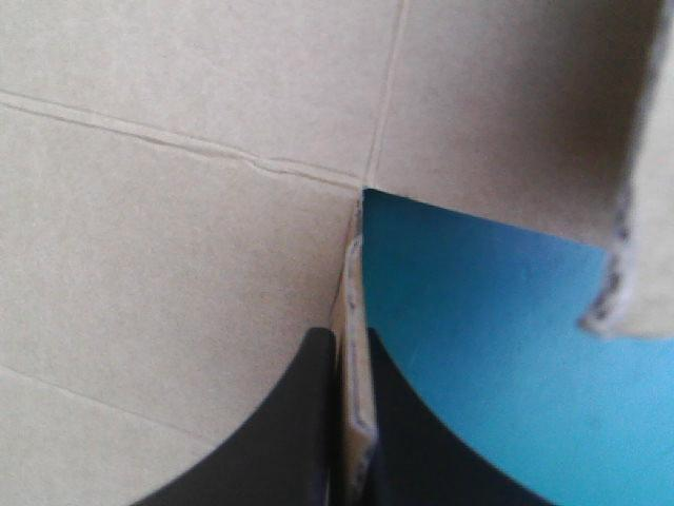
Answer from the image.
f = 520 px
### Does the camera see pixel (x=619, y=394) at a greater distance than pixel (x=443, y=430)?
yes

### How far back from the lens is pixel (x=164, y=81) in millimetres? Answer in a sentence.
The depth of pixel (x=164, y=81) is 158mm.

### Is the separation between pixel (x=112, y=203) and the camera under 83mm?
no

